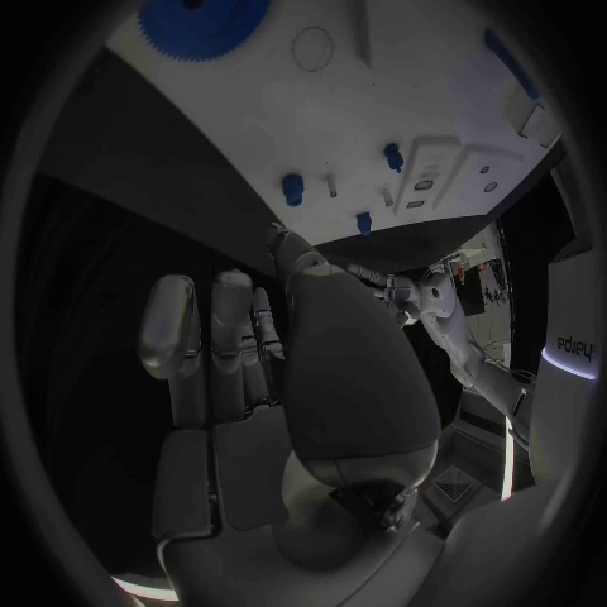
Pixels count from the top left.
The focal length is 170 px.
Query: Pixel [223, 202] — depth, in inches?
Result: 6.6 in from the camera.
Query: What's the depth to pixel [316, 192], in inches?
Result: Roughly 6.9 in.
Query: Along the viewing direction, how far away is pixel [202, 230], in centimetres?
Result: It's 20.8 cm away.
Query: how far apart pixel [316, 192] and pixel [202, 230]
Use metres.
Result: Around 0.161 m.
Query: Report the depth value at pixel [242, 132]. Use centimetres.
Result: Roughly 9.7 cm.
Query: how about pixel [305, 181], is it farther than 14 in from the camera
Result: No.
